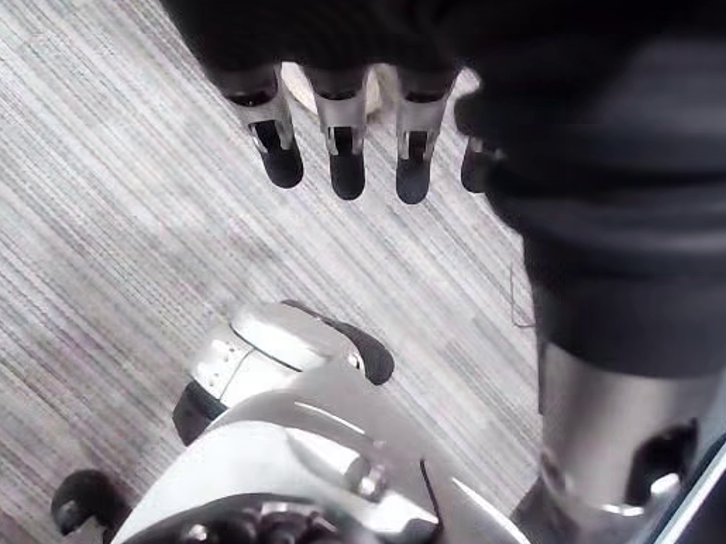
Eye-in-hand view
Could you estimate how much farther pixel (134, 257) is from the camera than pixel (701, 245)?
Answer:
509 mm
Check which of pixel (65, 530) and pixel (704, 303) is farther from the camera.
Answer:
pixel (65, 530)
Which lies at a shorter distance from the camera: pixel (99, 509) or pixel (561, 298)?
Answer:
pixel (561, 298)
What's the depth to pixel (78, 85)?
Answer:
577 mm
Distance from pixel (78, 85) to pixel (701, 245)?
Answer:
692 mm
Measure how far pixel (561, 298) and pixel (134, 257) are from each other.
Answer:
591 mm
